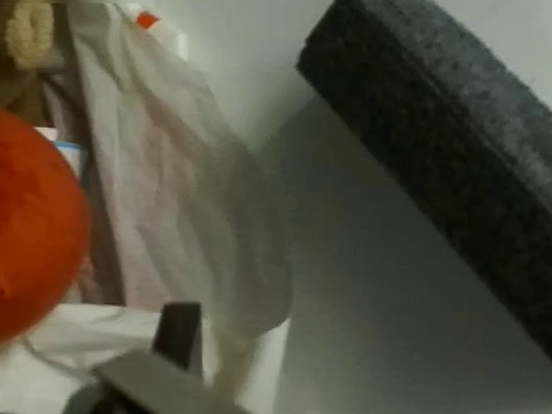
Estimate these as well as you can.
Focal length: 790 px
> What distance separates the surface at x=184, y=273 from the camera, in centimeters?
Approx. 27.6cm
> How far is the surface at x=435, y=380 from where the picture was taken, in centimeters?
Approx. 24.5cm
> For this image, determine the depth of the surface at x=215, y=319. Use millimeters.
Approx. 270mm
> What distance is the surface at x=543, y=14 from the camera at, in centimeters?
Approx. 22.1cm
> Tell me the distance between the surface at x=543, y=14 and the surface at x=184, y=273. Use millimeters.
Approx. 142mm
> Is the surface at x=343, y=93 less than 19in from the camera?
Yes
